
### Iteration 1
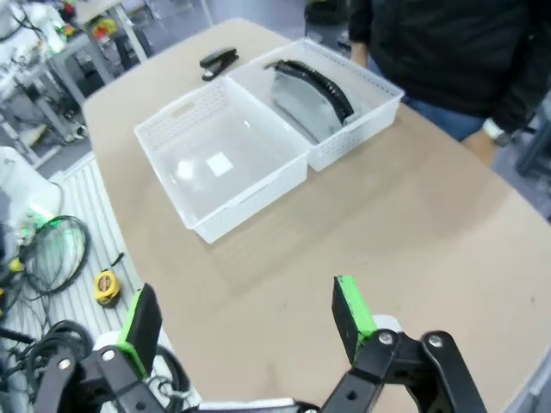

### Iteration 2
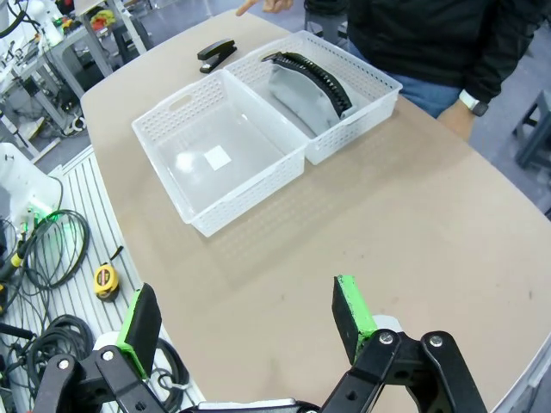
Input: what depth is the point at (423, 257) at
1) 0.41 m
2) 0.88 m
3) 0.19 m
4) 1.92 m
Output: 1)
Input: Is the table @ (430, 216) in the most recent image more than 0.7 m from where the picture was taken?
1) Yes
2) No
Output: 2)
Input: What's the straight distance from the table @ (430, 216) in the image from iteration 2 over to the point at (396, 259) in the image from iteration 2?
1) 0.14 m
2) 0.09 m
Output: 2)
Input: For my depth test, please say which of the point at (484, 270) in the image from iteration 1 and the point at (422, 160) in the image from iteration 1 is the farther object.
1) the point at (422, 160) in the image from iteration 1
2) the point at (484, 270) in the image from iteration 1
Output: 1)
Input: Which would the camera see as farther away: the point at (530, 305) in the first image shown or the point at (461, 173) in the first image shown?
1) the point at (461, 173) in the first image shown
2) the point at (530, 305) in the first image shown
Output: 1)
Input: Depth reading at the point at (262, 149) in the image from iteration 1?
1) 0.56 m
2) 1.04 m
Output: 1)
